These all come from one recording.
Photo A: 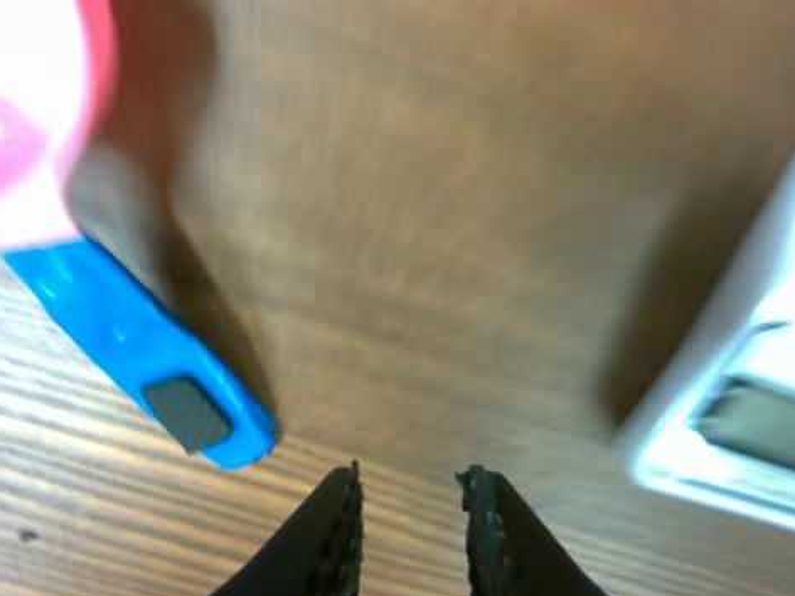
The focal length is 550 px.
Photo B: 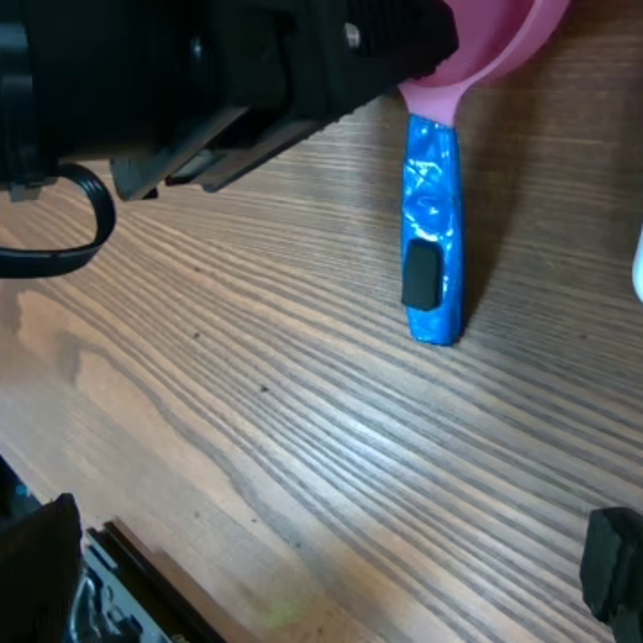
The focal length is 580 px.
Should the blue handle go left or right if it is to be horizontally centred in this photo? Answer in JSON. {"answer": "left"}
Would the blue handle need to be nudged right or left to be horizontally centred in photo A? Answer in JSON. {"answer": "right"}
